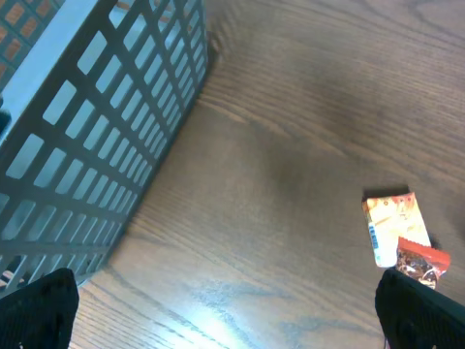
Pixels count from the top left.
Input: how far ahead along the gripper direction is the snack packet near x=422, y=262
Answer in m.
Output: Still 0.182 metres.
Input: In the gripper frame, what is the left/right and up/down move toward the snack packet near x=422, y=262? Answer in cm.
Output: Go 20.7 centimetres right and 15.2 centimetres down.
